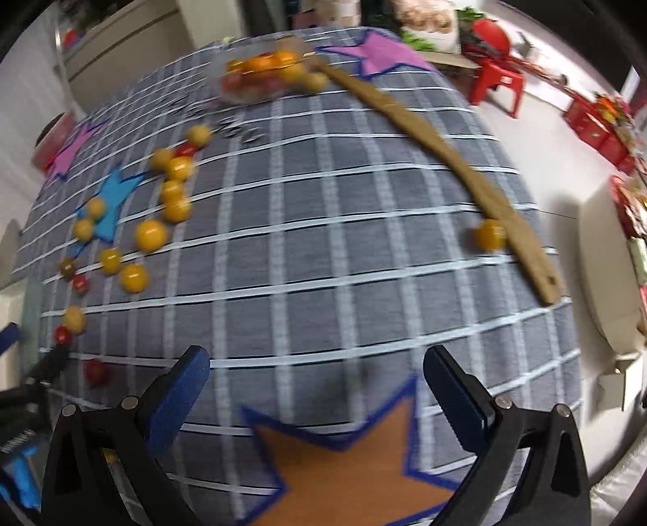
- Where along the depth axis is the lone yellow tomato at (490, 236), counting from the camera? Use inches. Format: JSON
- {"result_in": 5.8}
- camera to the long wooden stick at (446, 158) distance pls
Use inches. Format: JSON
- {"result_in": 7.1}
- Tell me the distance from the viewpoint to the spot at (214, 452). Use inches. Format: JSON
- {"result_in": 4.5}
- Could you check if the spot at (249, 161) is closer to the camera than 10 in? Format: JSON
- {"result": true}
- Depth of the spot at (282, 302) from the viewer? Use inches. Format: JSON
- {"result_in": 6.0}
